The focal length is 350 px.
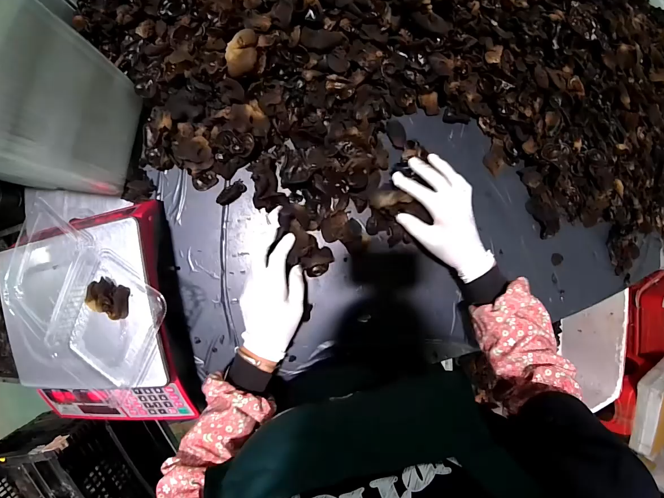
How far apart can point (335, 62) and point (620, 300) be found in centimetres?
96.4

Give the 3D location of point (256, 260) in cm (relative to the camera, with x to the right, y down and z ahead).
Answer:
(-9.2, 1.4, 41.3)

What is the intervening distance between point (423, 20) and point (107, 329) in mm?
601

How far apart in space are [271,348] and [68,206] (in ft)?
1.407

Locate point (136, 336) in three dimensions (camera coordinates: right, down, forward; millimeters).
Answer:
(-243, 111, 373)

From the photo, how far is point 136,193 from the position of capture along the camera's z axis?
1.492 ft

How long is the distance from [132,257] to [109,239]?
4.1 centimetres

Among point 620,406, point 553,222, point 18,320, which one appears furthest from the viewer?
point 620,406

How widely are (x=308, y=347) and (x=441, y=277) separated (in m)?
0.227

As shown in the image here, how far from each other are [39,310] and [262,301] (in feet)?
1.105

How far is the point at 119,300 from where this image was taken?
35.7cm

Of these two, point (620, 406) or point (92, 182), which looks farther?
point (620, 406)

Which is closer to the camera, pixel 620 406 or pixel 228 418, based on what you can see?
pixel 228 418

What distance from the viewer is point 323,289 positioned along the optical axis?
0.498 meters

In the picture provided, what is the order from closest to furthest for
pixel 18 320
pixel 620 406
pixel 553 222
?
pixel 18 320 < pixel 553 222 < pixel 620 406

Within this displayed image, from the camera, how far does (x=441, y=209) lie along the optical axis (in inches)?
17.08

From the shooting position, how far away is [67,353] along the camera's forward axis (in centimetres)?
35.4

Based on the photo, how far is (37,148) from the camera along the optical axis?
0.261 metres

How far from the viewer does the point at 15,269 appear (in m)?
0.345

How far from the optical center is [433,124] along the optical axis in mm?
514

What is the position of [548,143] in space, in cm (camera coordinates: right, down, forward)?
(35.0, -16.7, 45.8)

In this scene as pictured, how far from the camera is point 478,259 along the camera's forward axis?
0.435m

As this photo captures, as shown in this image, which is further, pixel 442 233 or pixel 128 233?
pixel 442 233
